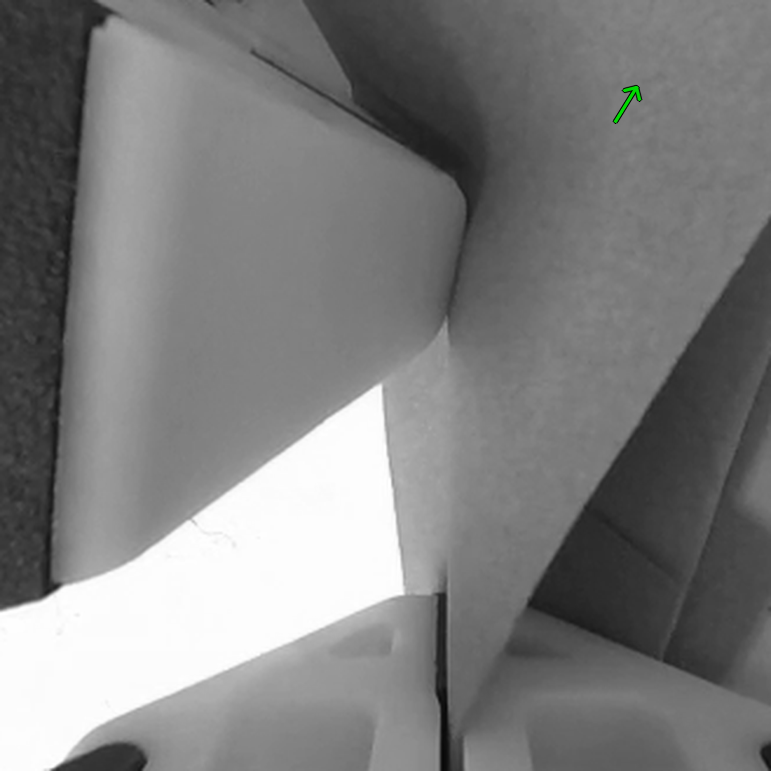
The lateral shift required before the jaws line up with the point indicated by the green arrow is 1.2 cm right.
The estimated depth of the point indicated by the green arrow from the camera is 6.0 cm.
